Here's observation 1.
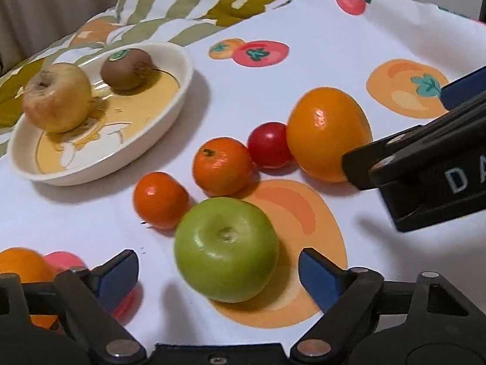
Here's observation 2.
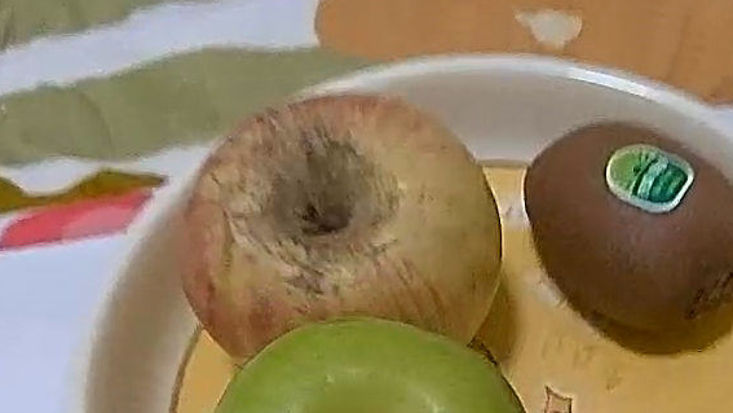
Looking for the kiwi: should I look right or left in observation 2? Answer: right
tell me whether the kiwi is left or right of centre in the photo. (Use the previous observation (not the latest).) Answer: left
